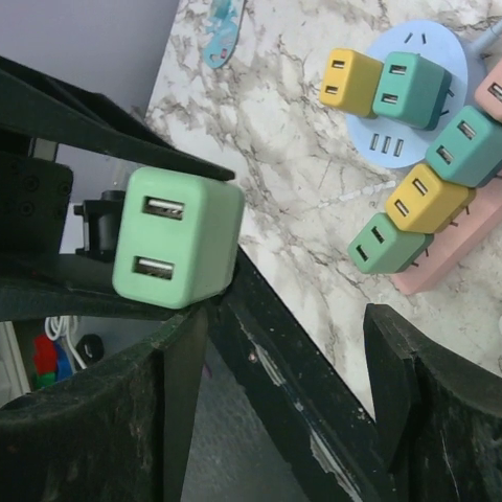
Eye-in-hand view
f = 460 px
Any idea how wide the plug at column 182, row 208 is?
Answer: around 0.035 m
i need the depth for the plug at column 182, row 208
Answer: around 0.132 m
